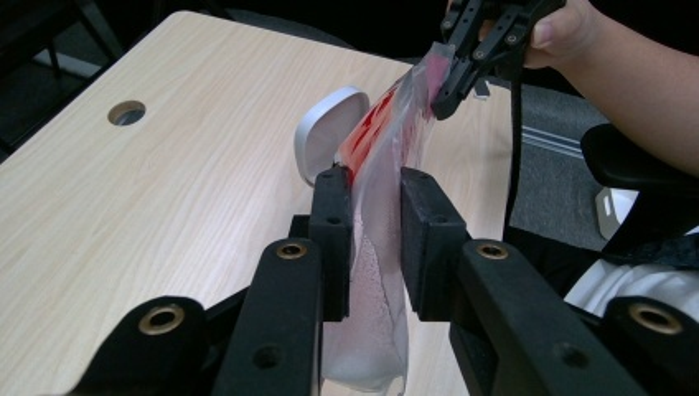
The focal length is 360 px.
Next: the spot at 628,312 or the spot at 643,50, which is closer to the camera? Reply in plain English. -> When the spot at 628,312 and the spot at 643,50 are compared by distance to the camera, the closer is the spot at 628,312.
Depth reading at the spot at 676,266? I need it in centimeters. Reply in plain English. -> The spot at 676,266 appears at a camera distance of 38.5 centimeters.
How far do you reckon the spot at 137,80 is from the spot at 53,261? I need it in centimeters. Reply in plain English. -> The estimated distance from the spot at 53,261 to the spot at 137,80 is 28.5 centimeters.
How far is it from the spot at 508,190 over to the spot at 533,35? I need it in centimeters. Reply in plain English. -> The segment joining the spot at 508,190 and the spot at 533,35 has a length of 21.2 centimeters.
Of the spot at 137,80 and the spot at 53,261, which is a longer way from the camera? Reply in plain English. -> Seen from the camera, of the spot at 137,80 and the spot at 53,261 the further one is the spot at 137,80.
